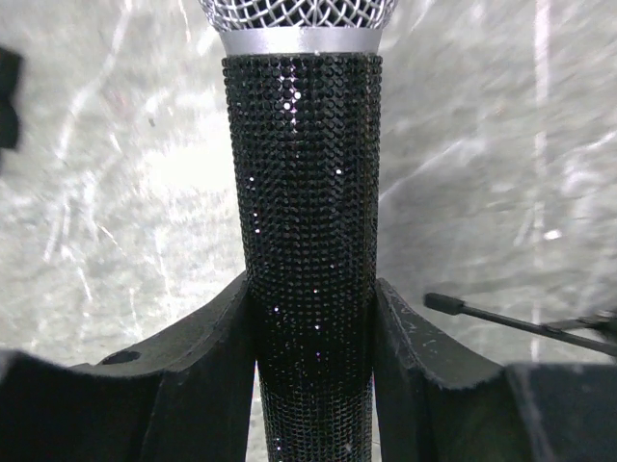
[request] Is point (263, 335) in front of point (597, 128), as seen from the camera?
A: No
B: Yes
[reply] B
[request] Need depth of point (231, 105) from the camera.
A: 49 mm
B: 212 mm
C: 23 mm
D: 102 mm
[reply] D
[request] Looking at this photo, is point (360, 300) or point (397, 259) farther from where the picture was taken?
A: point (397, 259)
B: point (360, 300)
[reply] A
